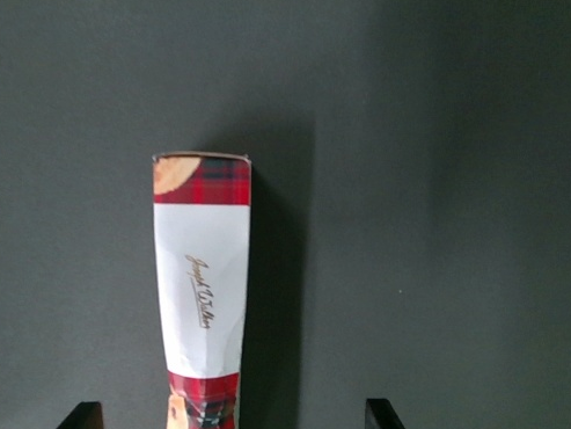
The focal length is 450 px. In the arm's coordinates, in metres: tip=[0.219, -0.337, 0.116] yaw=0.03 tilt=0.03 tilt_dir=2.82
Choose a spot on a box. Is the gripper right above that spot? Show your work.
Box: pixel (202, 356)
Spot straight below the gripper: (237, 367)
Error right in the image: about -0.014 m
Error up in the image: about 0.006 m
Image right, in the arm's axes = (cos(yaw), sin(yaw)) = (cos(0.03), sin(0.03)) = (1.000, 0.030)
Image up, in the arm's axes = (-sin(yaw), cos(yaw)) = (-0.030, 1.000)
Move = error right * image right + error up * image up = -0.014 * (1.000, 0.030) + 0.006 * (-0.030, 1.000) = (-0.014, 0.006) m
New position = tip + move = (0.219, -0.337) + (-0.014, 0.006) = (0.205, -0.331) m
Distance to move = sqrt((-0.014)^2 + 0.006^2) = 0.015 m
Lined up (within 0.02 m)? 0.015 < 0.02, so yes
